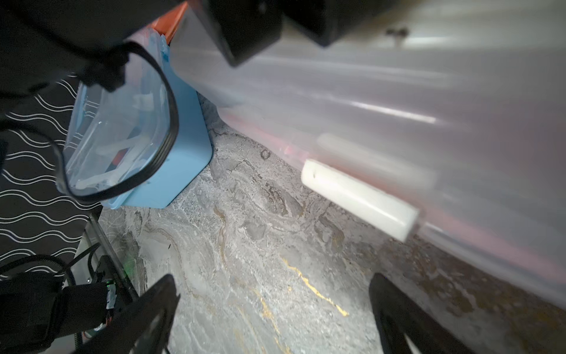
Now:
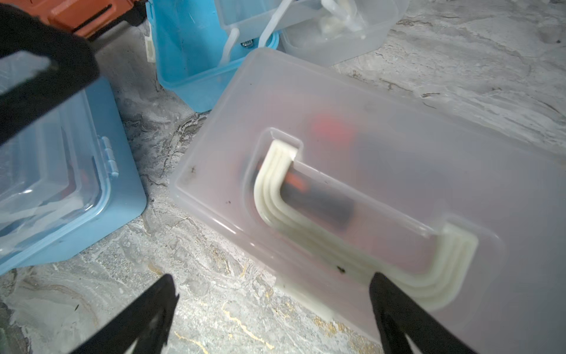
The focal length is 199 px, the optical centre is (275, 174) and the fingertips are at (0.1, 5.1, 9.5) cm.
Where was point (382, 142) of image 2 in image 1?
out of view
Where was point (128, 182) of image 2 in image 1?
[193, 130]
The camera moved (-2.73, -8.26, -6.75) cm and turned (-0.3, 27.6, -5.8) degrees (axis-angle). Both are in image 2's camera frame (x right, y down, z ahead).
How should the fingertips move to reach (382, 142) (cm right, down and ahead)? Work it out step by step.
Same point in image 1: out of view, so can't triangulate
Depth ≈ 13.3 cm
Right of the camera = (x - centre x) · depth / focal length = (382 - 275) · 13.3 / 199 = 7.2 cm
Down from the camera = (y - centre y) · depth / focal length = (142 - 174) · 13.3 / 199 = -2.1 cm
From the fingertips = (right, down, depth) - fingertips = (7.2, -2.1, 13.3) - (0.1, 5.1, 9.5) = (7.1, -7.2, 3.8) cm
Between the fingers? no
